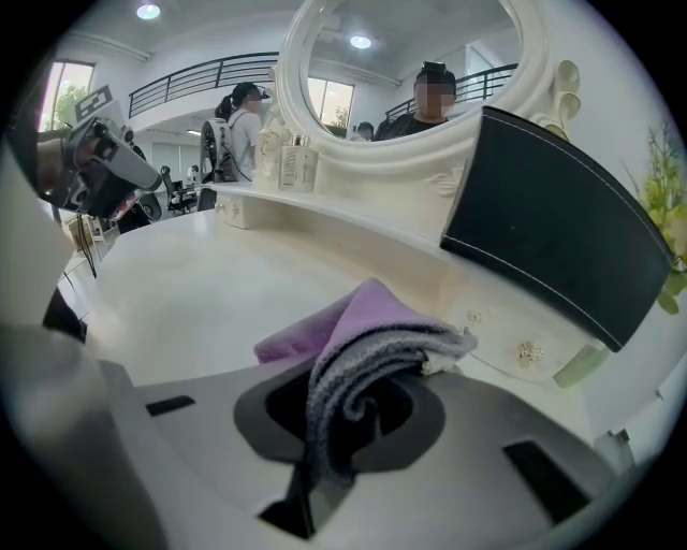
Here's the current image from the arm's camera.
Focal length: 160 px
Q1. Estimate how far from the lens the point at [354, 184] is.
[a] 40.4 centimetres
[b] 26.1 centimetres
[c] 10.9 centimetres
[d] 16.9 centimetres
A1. [b] 26.1 centimetres

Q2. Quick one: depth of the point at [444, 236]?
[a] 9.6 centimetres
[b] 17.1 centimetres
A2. [a] 9.6 centimetres

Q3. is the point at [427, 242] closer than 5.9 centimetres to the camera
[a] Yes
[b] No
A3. [b] No

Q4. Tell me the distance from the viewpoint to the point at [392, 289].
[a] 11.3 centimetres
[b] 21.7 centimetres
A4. [b] 21.7 centimetres

